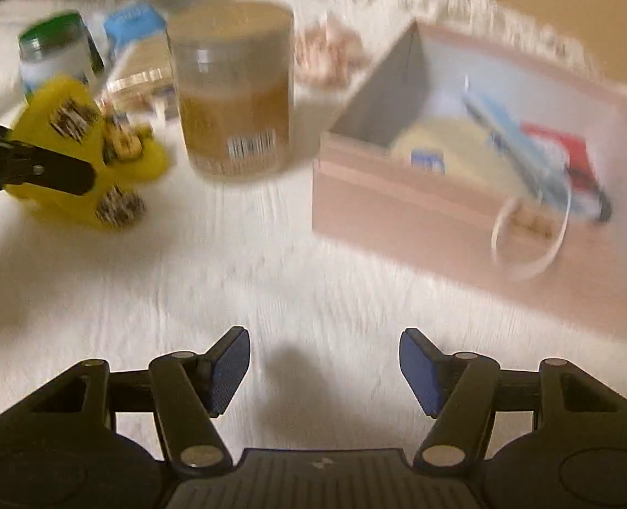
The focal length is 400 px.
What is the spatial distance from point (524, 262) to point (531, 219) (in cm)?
2.7

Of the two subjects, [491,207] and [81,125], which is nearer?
[491,207]

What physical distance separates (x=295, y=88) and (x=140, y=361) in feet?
0.806

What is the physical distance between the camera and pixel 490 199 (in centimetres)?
17.2

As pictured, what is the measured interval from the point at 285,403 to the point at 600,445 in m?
0.146

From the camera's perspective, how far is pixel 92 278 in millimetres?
211

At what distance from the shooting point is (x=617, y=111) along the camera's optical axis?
10.14 inches

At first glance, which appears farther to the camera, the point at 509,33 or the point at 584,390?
the point at 509,33

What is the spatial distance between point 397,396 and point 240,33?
7.67 inches

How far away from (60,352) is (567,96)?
407 millimetres

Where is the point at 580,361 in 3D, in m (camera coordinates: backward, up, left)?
(-0.184, -0.061, -0.147)

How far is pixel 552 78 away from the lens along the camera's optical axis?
27.0cm

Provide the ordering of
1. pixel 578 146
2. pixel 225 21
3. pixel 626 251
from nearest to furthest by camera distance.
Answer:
pixel 626 251, pixel 225 21, pixel 578 146

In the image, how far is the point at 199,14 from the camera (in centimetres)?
19.6

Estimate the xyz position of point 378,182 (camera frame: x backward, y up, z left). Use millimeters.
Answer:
(-192, 35, -32)

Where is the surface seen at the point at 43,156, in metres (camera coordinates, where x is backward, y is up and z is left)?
(-0.175, 0.049, 0.143)

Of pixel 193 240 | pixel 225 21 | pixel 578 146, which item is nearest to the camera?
pixel 225 21

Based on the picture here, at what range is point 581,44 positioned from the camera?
0.300m

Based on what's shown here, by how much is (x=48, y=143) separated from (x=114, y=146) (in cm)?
4.8

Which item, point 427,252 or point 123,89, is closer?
point 427,252

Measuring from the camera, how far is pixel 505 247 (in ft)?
0.610

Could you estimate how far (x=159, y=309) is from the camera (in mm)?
203

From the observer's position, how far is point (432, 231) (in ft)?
0.656
